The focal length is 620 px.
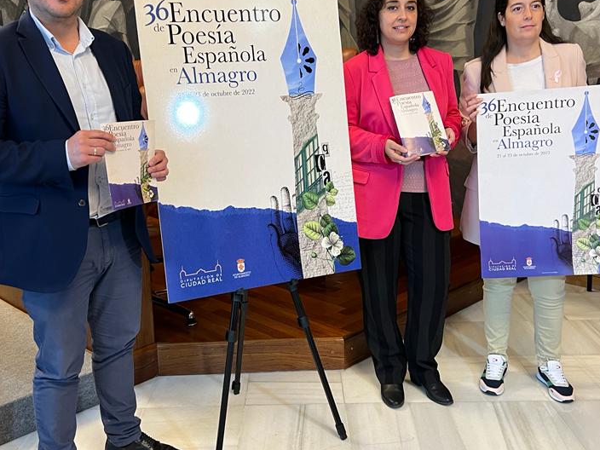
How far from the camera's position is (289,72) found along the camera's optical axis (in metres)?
2.02

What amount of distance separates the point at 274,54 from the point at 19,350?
5.77 feet

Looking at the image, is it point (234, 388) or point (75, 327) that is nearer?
point (75, 327)

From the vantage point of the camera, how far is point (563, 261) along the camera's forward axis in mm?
2428

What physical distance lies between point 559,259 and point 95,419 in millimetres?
1935

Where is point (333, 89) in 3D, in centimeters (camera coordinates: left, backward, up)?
(-11, -209, 46)

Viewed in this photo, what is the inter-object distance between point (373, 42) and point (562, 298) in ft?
4.28

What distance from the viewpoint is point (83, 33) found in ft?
5.70

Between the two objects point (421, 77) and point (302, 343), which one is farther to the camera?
point (302, 343)

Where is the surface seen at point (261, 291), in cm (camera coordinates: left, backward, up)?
(22, -350, -37)

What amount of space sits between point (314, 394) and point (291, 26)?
154 centimetres

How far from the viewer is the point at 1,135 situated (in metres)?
1.61

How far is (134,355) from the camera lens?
279 cm

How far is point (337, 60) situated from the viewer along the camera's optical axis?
2.07 meters

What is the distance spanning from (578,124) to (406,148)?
699mm

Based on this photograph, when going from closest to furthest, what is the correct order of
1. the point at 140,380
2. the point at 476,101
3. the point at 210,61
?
the point at 210,61 < the point at 476,101 < the point at 140,380

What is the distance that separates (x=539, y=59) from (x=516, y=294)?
1.88 meters

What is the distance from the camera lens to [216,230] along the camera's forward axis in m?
1.99

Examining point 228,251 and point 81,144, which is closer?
point 81,144

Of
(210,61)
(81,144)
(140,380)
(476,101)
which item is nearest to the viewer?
(81,144)

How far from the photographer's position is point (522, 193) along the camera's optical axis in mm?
2391

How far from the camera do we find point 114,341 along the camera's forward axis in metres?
2.02

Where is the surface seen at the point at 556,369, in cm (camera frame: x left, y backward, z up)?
(-107, -267, -60)
